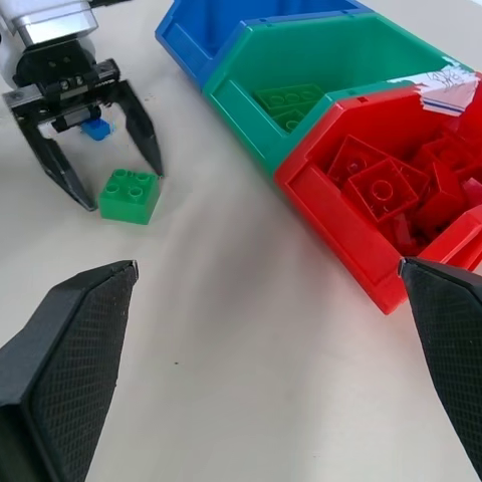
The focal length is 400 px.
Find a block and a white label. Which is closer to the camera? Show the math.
Block: pixel (131, 194), depth ≈ 25.7 cm
White label: pixel (446, 82), depth ≈ 28.6 cm
Compare the depths: 25.7 < 28.6
Closer to the camera: block
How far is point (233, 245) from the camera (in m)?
0.27
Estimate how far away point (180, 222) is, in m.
0.27
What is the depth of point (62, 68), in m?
0.26
